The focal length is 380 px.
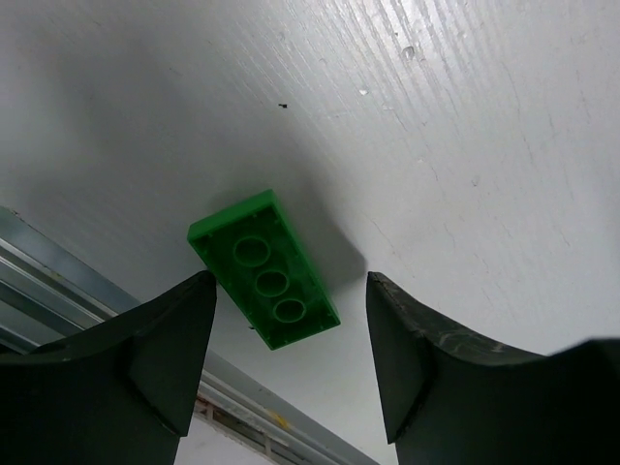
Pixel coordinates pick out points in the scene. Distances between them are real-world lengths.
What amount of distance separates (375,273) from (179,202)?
0.244 feet

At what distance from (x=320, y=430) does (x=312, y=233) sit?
0.468 ft

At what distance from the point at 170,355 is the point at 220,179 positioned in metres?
0.058

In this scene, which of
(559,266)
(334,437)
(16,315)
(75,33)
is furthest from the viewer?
(334,437)

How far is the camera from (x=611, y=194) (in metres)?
0.151

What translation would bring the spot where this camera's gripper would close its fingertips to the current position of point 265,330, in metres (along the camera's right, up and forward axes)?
(-0.010, -0.022, 0.005)

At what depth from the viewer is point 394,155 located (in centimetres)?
13.1

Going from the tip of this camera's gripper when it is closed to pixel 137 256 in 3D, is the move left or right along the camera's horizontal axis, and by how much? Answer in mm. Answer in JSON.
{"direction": "left", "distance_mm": 56}

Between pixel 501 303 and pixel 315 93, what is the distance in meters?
0.134

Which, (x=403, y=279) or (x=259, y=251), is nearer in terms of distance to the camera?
(x=259, y=251)

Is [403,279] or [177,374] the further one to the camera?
[403,279]

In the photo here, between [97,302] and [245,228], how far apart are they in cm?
7.5

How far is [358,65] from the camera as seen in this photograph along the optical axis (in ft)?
0.371

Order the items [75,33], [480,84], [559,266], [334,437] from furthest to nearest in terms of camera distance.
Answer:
[334,437] > [559,266] > [480,84] > [75,33]

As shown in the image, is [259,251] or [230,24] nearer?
[230,24]

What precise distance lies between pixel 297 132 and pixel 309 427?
0.585 feet

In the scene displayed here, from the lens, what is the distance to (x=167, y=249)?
140 mm

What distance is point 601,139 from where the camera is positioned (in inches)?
5.40

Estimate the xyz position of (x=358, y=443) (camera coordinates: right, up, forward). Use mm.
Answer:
(35, -129, 235)

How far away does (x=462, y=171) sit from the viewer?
137 millimetres

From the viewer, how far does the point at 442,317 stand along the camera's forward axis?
0.318 feet

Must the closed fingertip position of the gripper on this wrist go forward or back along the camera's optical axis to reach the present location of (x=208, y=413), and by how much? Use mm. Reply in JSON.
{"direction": "forward", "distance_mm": 54}

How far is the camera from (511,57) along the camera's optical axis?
0.117 meters

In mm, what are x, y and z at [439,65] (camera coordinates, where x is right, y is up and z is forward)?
(42, 52, 116)

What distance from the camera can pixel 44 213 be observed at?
12.7 cm

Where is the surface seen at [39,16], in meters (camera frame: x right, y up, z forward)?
(-0.068, 0.057, 0.097)

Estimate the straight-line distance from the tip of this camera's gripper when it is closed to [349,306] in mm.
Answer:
35
